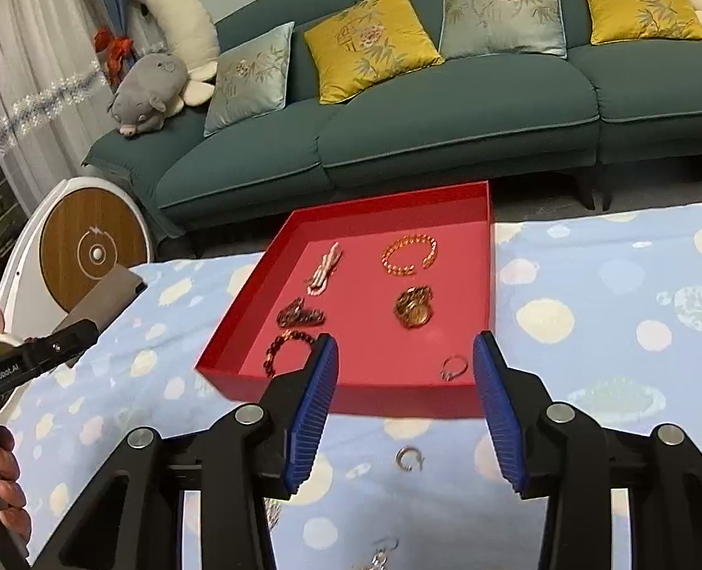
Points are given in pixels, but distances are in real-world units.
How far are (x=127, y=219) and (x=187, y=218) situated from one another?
236mm

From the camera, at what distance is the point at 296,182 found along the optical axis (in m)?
1.004

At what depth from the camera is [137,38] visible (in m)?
1.471

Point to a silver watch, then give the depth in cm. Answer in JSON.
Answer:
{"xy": [414, 309], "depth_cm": 31.6}

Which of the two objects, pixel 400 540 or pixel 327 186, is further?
pixel 327 186

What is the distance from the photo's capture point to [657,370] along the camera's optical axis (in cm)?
19.8

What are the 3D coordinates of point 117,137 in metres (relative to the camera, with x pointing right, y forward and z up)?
(-0.909, 1.183, 0.516)

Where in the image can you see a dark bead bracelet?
(287,349)

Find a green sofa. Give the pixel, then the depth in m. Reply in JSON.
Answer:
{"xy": [466, 117], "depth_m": 0.767}

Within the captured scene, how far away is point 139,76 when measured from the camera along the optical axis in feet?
3.736

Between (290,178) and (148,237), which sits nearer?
(290,178)

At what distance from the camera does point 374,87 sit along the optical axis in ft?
3.458

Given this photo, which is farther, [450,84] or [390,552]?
[450,84]

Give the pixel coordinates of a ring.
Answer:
(454, 367)

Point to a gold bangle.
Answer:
[408, 252]

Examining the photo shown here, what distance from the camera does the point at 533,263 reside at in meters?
0.321

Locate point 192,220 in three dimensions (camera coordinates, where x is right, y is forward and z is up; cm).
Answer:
(-56.7, 126.5, 21.3)

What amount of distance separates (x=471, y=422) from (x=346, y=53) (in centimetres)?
119.1

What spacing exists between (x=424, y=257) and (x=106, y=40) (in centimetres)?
185.4

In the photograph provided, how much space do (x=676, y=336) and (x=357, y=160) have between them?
814mm

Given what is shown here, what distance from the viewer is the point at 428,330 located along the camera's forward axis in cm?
31.5

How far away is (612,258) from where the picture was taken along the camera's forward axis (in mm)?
284

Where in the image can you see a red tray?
(485,235)
